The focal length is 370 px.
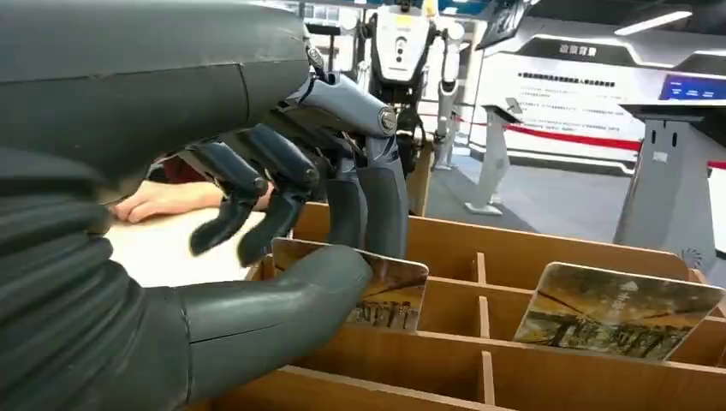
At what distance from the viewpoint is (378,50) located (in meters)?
1.93

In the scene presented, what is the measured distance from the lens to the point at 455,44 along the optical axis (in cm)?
195.8

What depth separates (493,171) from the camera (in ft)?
11.41
